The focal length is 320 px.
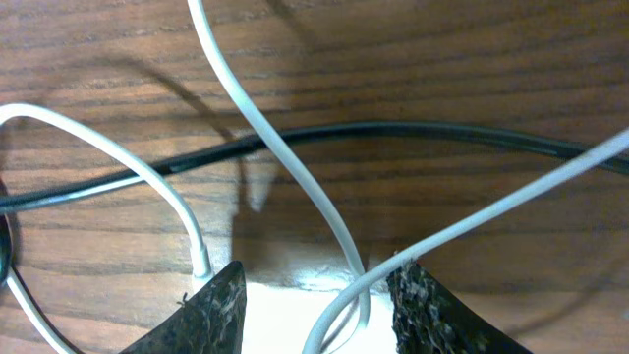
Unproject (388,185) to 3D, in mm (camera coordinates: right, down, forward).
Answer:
(22, 3, 92)

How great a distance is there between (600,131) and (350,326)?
3.49 inches

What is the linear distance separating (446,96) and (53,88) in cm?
12.1

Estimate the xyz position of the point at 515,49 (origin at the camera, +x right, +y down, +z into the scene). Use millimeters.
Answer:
(52, -32, 81)

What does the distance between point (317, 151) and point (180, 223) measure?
5.2cm

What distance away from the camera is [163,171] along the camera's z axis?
10.1cm

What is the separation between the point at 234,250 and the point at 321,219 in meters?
0.031

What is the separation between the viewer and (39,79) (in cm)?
10.2

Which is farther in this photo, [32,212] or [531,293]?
[32,212]

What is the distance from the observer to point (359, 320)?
101 millimetres

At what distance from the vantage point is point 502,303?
0.094 metres

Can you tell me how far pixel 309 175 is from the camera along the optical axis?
0.095 m

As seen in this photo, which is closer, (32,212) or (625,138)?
(625,138)

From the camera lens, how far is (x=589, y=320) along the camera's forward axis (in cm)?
9.1

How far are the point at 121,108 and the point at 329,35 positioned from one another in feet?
0.224

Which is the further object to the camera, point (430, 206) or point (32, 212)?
point (32, 212)

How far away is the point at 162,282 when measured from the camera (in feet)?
0.362

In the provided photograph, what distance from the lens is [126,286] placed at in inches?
4.44

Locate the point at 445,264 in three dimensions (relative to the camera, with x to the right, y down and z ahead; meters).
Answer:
(0.040, 0.026, 0.094)

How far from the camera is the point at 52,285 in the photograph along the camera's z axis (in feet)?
0.386

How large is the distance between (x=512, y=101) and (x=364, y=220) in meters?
0.051
